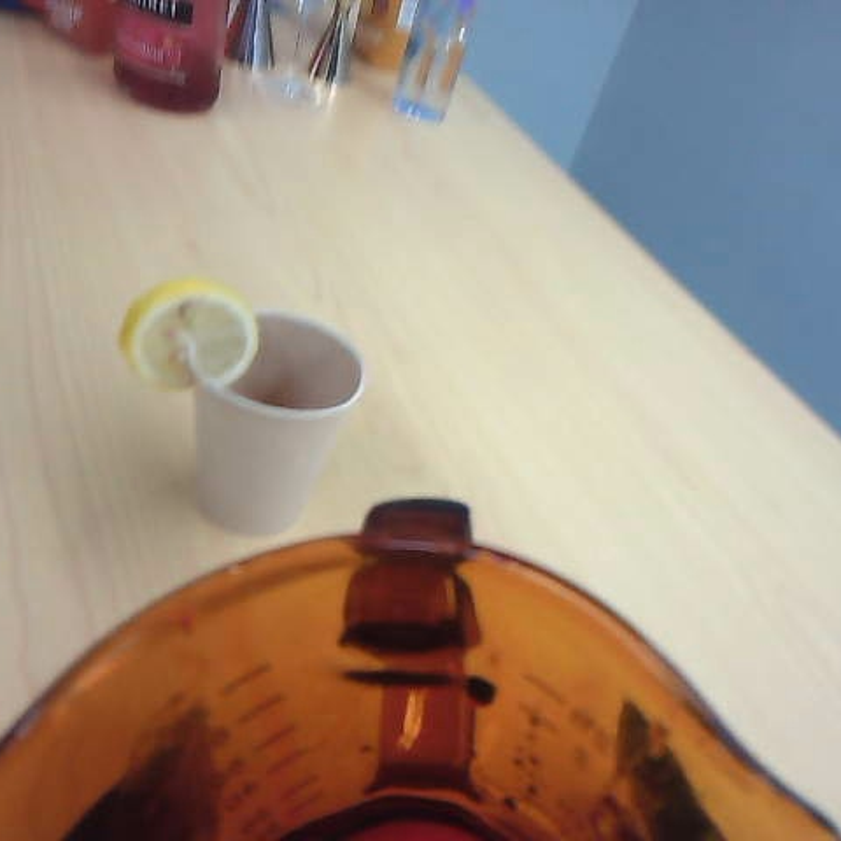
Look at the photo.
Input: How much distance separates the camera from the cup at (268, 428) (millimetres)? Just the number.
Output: 334
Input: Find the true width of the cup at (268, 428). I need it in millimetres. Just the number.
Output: 62
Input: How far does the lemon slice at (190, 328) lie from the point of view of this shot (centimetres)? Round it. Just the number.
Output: 34
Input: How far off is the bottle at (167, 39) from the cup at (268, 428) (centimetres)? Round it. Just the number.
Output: 49
